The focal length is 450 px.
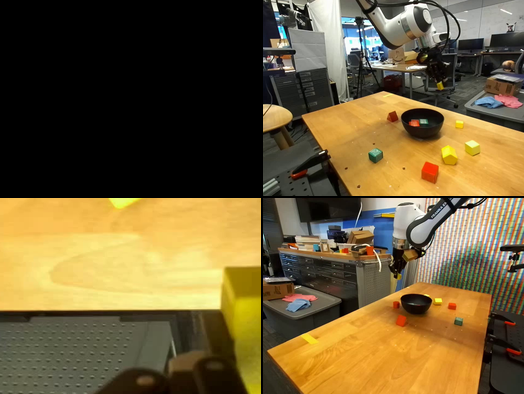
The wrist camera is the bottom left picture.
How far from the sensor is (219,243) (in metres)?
0.328

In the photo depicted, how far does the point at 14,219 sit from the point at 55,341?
72.7 centimetres

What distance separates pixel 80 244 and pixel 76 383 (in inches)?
24.77

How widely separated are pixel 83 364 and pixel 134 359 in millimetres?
112

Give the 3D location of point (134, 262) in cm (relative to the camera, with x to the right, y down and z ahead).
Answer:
(0.4, -2.5, 36.0)

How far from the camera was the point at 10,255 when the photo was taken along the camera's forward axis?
39.2 cm

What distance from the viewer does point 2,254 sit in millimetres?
395

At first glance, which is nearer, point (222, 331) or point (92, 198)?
point (222, 331)

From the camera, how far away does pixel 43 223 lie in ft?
1.202

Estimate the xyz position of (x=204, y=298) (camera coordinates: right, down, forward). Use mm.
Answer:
(59, 2, 355)

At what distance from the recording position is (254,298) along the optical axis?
13.4 centimetres

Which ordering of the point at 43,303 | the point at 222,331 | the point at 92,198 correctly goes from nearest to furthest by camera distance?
the point at 222,331 < the point at 92,198 < the point at 43,303

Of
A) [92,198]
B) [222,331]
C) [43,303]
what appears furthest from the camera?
[43,303]

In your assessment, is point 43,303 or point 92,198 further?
point 43,303

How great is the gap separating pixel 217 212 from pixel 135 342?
0.719 metres

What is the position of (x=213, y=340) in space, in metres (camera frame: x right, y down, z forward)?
(0.027, 0.014, 0.146)

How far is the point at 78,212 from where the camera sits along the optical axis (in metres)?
0.352

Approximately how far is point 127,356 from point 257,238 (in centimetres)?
69.1

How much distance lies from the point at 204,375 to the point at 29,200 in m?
0.277

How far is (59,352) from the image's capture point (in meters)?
1.041

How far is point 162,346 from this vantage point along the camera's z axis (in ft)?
3.223

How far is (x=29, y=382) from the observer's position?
0.979 m
